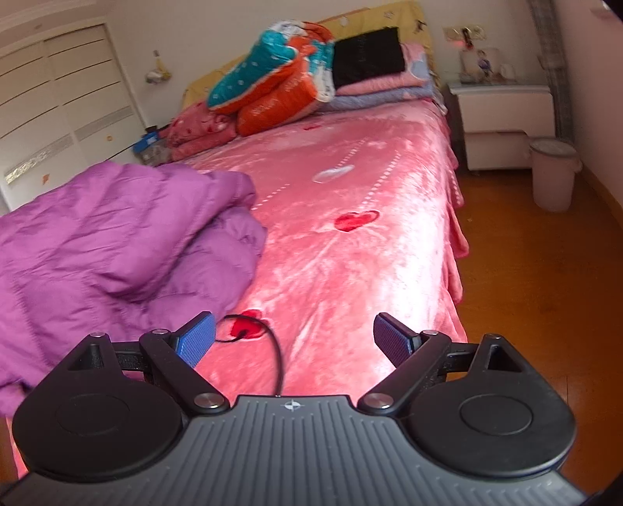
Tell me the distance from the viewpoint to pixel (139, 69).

198.4 centimetres

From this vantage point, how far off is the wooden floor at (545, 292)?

62.3 centimetres

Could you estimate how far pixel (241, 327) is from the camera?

27.1 centimetres

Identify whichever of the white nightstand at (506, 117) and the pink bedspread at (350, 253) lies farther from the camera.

the white nightstand

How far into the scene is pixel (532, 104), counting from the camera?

83.1 centimetres

